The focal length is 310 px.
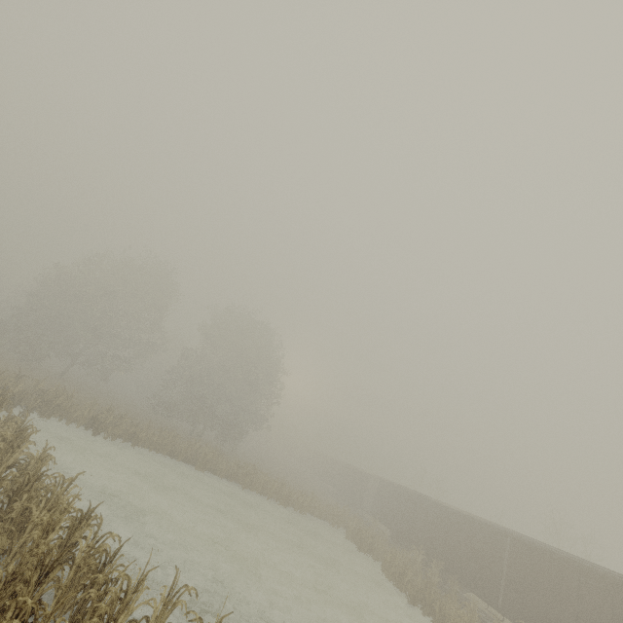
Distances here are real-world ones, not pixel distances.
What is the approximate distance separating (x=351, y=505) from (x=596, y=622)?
29918 millimetres

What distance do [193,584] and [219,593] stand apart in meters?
0.97

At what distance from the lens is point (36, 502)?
8.18 meters

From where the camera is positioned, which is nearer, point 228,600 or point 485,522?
point 228,600

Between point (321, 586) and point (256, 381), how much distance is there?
25.8 m

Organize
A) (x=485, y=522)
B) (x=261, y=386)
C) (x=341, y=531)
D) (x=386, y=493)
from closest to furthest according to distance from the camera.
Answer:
(x=485, y=522), (x=341, y=531), (x=386, y=493), (x=261, y=386)

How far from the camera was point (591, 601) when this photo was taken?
12719 millimetres

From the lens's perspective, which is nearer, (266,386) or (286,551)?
(286,551)

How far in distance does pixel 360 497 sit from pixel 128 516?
1189 inches

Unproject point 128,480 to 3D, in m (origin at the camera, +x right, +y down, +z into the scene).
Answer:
(-10.07, 9.32, 17.19)

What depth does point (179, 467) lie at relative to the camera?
24.4 meters

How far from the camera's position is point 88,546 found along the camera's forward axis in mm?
6750

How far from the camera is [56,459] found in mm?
14898

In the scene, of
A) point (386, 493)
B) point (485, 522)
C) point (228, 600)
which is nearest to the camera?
point (228, 600)

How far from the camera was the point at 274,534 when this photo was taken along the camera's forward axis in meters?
20.1

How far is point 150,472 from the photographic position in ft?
66.9

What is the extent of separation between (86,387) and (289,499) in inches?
1177

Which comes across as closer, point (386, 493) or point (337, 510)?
point (337, 510)

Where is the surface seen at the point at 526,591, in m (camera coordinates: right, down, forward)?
(10.44, 13.61, 15.15)

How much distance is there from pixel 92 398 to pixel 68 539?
106 ft

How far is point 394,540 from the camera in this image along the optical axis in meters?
27.9

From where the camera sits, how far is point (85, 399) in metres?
30.2
